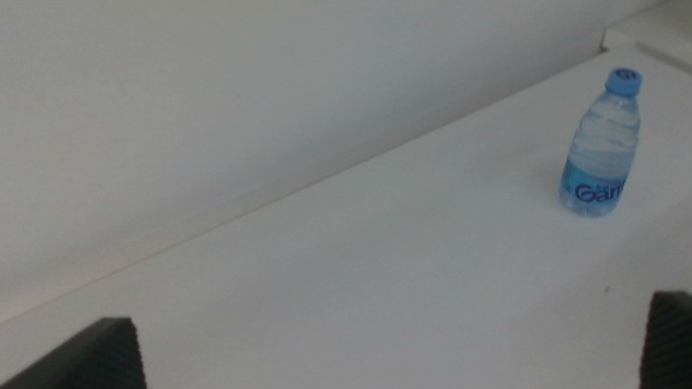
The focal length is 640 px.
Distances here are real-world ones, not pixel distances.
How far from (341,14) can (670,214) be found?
0.414 metres

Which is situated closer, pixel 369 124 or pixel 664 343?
pixel 664 343

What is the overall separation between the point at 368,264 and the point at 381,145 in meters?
0.255

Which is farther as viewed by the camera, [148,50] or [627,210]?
[627,210]

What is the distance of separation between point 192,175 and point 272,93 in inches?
4.86

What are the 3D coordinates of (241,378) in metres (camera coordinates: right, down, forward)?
(-0.088, 0.157, 0.547)

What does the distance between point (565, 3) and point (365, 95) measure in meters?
0.372

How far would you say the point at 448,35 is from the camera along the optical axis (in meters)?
0.818

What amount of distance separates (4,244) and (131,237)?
0.120m

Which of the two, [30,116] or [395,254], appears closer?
[30,116]

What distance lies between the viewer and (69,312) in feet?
1.965

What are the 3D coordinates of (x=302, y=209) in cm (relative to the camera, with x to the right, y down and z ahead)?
(-4.8, 1.6, 69.8)

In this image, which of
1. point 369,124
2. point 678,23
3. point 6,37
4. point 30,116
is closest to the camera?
point 6,37

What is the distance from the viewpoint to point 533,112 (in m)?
0.823

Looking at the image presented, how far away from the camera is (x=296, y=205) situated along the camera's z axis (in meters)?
0.704

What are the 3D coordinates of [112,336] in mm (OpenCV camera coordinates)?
(-39, 24, 108)

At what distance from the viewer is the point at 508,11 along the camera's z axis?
0.865 meters

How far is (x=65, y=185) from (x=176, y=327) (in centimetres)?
17.1

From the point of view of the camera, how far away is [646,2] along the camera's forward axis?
1.076m

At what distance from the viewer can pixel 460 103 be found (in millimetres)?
910

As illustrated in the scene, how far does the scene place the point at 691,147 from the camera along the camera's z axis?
2.477 feet

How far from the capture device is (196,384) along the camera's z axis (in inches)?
21.34

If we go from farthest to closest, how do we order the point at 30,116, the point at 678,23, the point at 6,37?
the point at 678,23 → the point at 30,116 → the point at 6,37
